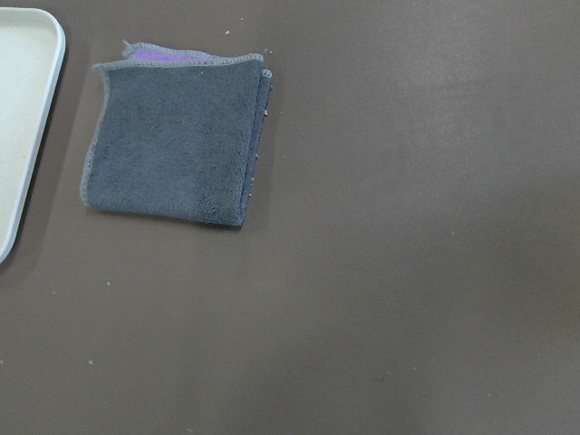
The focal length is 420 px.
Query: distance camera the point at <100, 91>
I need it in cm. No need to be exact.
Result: 34 centimeters
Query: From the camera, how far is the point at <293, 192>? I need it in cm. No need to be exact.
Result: 29 centimeters
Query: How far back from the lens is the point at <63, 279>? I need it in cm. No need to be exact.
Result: 31 centimeters
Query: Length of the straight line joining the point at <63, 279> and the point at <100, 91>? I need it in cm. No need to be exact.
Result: 15 centimeters
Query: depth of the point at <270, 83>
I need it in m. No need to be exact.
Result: 0.31 meters
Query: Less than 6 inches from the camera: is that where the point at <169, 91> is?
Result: no
